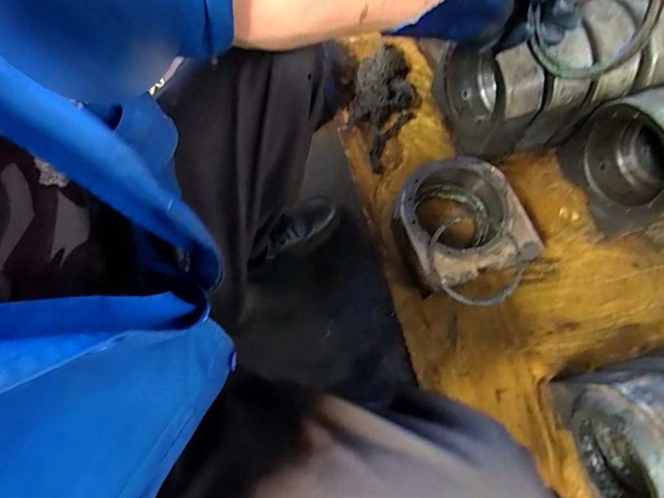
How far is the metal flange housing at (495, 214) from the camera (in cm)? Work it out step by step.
Edges: (426, 163), (477, 276)
Actual size ≈ 24.6 cm
Size in pixels = √((477 - 426)² + (276 - 163)²) = 124 px
Focal length ≈ 390 px
Depth = focal length × actual size / size in pixels = 390 × 24.6 / 124 = 77.4 cm
